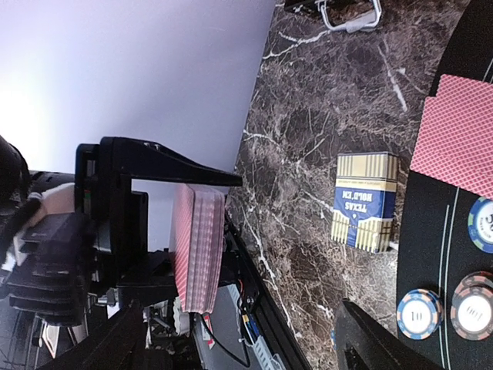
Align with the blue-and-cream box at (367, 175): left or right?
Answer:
The answer is right.
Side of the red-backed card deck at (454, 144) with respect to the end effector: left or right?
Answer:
Should be right.
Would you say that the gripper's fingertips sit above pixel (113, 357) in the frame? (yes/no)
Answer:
Yes.
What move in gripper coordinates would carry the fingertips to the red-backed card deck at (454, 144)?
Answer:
Shift 15.7 cm right, 5.1 cm up and 8.4 cm forward.
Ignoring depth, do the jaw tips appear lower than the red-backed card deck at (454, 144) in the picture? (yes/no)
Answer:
Yes.
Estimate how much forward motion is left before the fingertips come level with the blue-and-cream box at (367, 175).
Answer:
The blue-and-cream box at (367, 175) is 14.5 cm ahead.
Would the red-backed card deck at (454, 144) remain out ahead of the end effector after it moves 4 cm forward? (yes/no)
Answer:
yes
